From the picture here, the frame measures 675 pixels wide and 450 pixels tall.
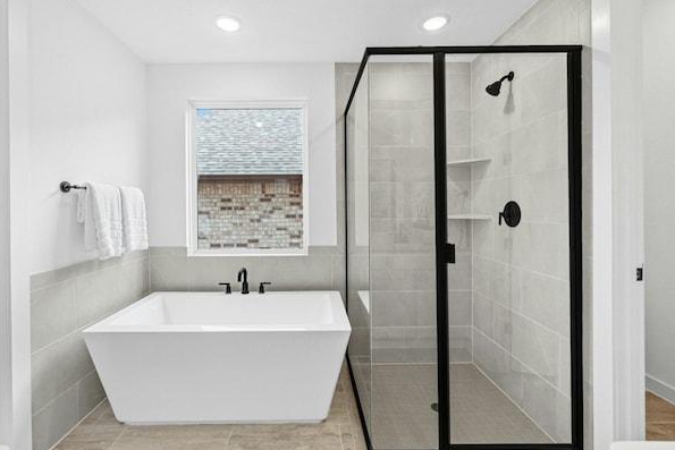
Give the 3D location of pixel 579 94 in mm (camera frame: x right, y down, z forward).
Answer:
(1139, -615, 2117)

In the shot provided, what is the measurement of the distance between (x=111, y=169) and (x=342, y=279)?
1843 millimetres

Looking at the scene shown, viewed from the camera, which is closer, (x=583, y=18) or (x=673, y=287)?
(x=583, y=18)

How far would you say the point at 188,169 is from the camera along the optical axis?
3590 mm

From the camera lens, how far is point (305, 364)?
7.93 feet

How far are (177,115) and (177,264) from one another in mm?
1194

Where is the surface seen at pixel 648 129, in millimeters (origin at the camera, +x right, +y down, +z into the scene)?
(1963, -602, 2843)

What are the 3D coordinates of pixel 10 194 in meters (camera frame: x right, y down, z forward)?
(-1.43, -0.13, 1.93)

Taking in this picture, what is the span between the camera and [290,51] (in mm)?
3284

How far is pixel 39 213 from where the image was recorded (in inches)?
87.4

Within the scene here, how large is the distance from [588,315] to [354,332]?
132cm

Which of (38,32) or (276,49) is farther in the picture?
(276,49)

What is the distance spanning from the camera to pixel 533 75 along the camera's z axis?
2.14m

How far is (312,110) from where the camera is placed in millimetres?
3538

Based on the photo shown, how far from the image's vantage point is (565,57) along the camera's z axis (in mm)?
2129

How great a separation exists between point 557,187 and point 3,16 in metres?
2.61

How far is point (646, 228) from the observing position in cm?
295

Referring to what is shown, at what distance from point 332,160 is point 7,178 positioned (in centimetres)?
217

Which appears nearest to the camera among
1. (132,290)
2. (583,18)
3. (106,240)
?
(583,18)

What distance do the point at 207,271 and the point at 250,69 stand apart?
164 centimetres

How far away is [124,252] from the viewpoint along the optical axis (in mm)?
2822

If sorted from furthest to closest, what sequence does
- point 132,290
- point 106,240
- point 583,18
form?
1. point 132,290
2. point 106,240
3. point 583,18
